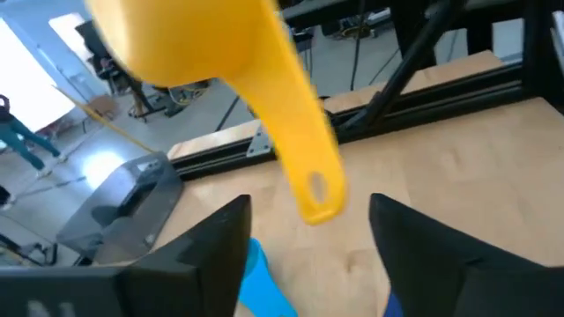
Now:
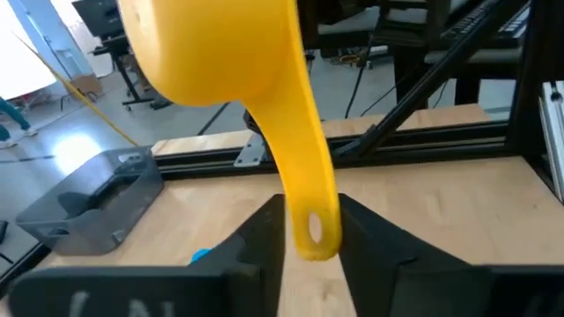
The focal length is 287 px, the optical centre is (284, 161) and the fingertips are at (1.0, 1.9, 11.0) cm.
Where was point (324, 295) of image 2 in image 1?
[348, 267]
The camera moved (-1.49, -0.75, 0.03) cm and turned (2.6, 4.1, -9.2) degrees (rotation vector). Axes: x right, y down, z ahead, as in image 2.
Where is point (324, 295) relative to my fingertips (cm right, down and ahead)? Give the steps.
Match in image 1: (348, 267)
Lens distortion: small
Without the rotation = (348, 267) rotated by (-2.6, -4.1, 9.2) degrees = (309, 288)
Shift in x = 309 − 324 = -15 px
Pixels from centre = 309 − 284 = 25 px
Depth = (focal length × move right − pixels from centre × move ahead) / shift = (287 × (-1.49) − 25 × 0.03) / (-15) = (-427.63 − 0.75) / (-15) = -428.38 / (-15) = 28.6 cm
Right of the camera ≈ 4.1 cm
Down from the camera ≈ 13.5 cm
Offset = (right, down, depth) − fingertips = (4.1, 13.5, 28.6) − (1.0, 1.9, 11.0) = (3.1, 11.6, 17.6) cm
Would the fingertips close on that exact spot? no
